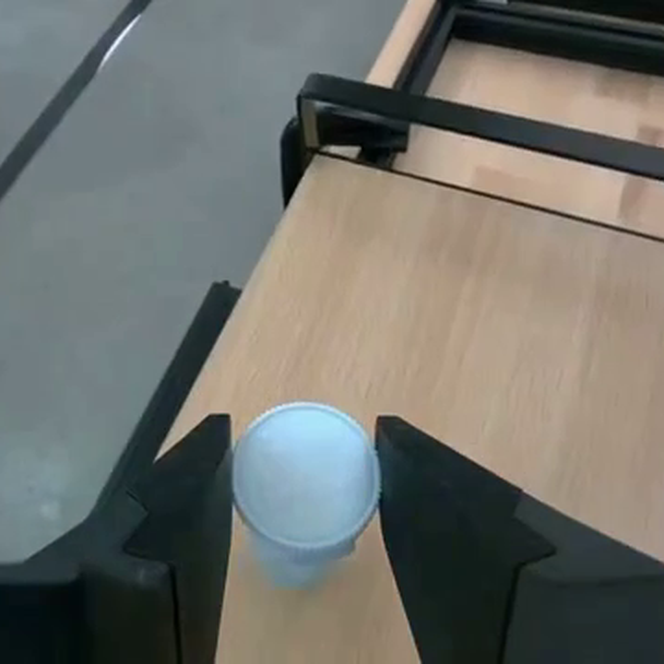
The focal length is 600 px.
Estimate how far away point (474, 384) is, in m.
0.173
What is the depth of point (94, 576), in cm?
4.1
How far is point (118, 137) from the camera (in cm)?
161.6
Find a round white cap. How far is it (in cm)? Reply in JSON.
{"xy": [305, 454], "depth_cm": 10.1}
